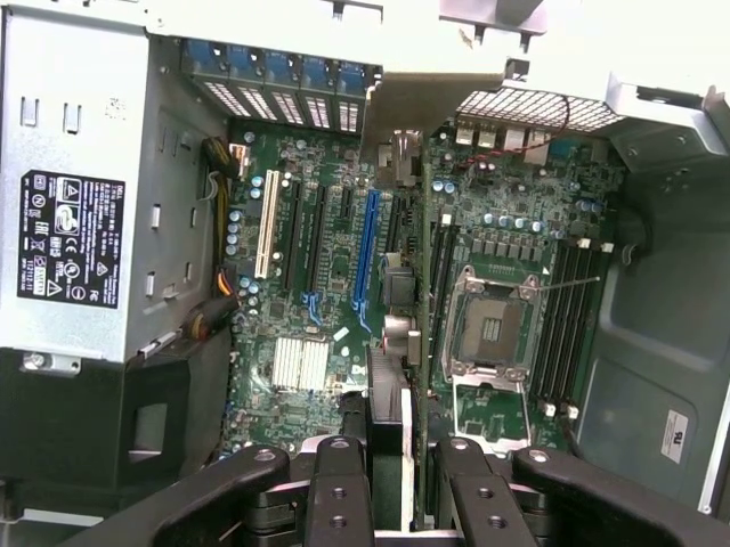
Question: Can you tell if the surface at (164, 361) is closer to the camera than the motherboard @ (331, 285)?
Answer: yes

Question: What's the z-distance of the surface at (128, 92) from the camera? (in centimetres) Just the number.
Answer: 21.6

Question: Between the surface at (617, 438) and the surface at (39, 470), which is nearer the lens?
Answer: surface at (39, 470)

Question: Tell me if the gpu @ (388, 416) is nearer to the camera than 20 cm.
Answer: yes

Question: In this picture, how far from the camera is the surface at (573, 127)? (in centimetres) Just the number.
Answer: 32.2

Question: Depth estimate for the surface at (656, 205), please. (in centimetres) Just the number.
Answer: 33.5

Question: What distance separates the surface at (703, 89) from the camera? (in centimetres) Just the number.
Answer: 23.6

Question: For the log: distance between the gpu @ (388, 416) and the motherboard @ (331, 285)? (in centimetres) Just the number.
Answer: 26.2

